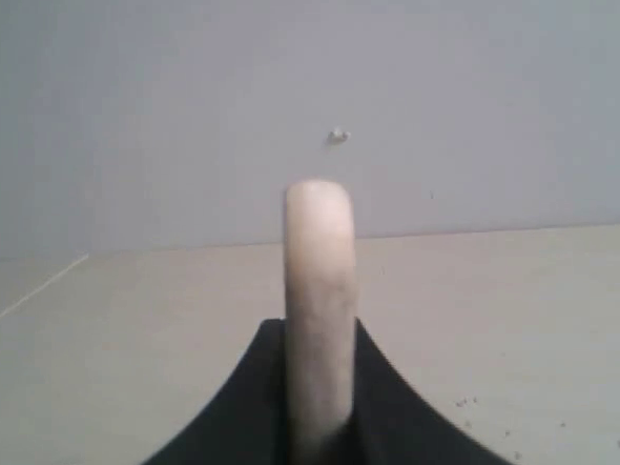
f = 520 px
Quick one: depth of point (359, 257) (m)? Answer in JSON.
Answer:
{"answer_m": 0.567}
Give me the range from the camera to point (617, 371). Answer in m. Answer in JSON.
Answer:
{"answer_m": 0.326}
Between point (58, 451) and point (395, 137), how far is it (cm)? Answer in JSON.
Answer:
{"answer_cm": 41.3}
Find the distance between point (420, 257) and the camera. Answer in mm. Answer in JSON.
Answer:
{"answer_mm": 528}
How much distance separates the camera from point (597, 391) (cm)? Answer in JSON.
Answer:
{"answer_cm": 31.8}
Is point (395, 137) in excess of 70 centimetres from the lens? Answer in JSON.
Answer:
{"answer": false}
